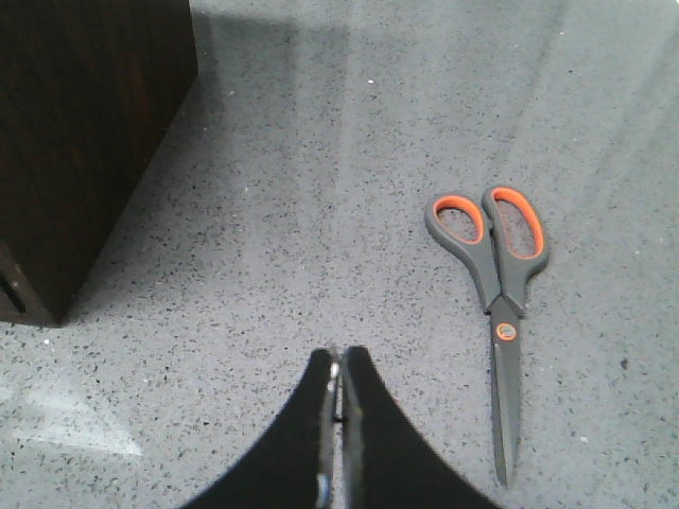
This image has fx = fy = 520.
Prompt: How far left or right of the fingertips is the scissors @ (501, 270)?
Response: right 98 mm

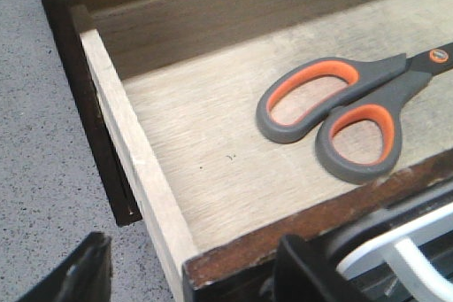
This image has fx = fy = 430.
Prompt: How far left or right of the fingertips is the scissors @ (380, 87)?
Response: right 111 mm

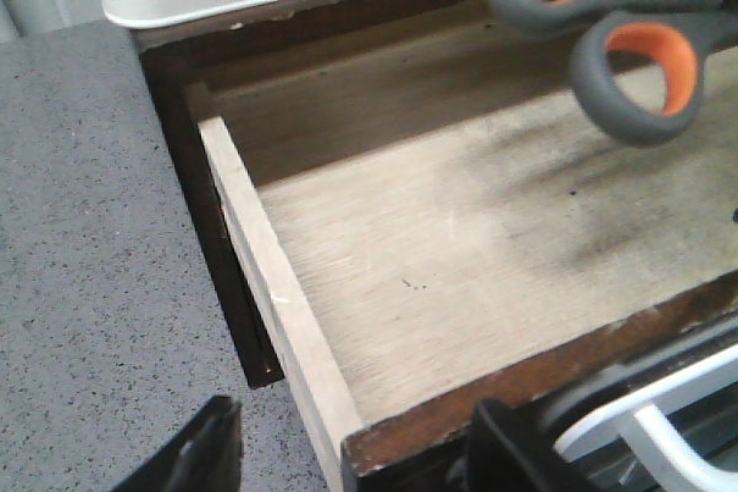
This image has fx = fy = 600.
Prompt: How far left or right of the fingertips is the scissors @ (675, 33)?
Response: right 90 mm

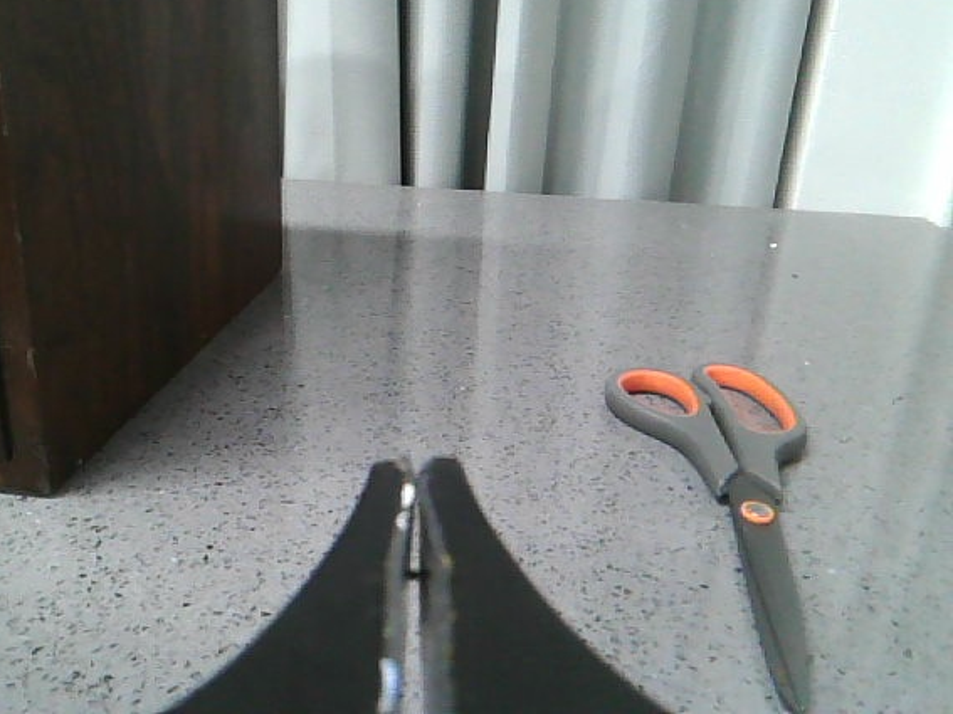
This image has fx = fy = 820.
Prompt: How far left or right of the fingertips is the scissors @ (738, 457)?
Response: right 122 mm

